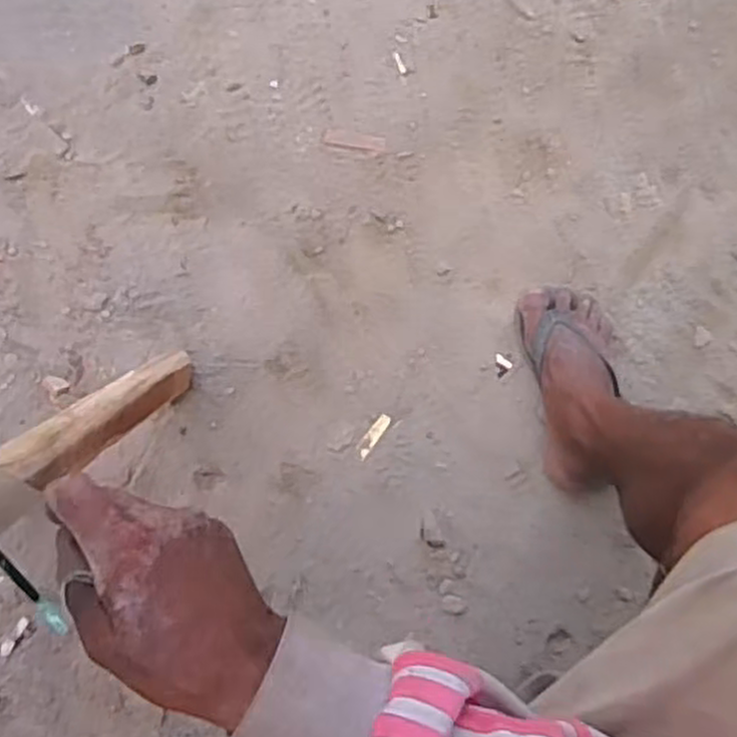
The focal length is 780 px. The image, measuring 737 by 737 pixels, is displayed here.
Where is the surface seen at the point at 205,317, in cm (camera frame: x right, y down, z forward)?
(-20.0, -6.3, 92.5)

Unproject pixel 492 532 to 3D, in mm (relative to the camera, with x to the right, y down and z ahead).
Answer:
(127, 172, 858)

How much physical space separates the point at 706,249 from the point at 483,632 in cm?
54.5

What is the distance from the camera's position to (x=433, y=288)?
38.00 inches

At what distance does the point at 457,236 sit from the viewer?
0.993 m

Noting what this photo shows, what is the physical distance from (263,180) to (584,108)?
457 millimetres

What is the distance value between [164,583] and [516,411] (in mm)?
611

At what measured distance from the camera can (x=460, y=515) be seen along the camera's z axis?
2.831 feet

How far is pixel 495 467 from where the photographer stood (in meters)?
0.888

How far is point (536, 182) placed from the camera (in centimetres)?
103.6

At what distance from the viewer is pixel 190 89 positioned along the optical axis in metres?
1.043

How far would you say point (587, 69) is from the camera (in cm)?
111.2

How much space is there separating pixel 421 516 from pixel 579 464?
0.174 meters

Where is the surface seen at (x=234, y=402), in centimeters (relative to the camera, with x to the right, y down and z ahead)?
(-15.9, 3.7, 89.6)

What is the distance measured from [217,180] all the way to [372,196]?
8.06 inches

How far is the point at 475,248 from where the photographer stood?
987 mm

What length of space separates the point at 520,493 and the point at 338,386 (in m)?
0.233

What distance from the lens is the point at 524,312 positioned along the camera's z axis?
0.929 metres
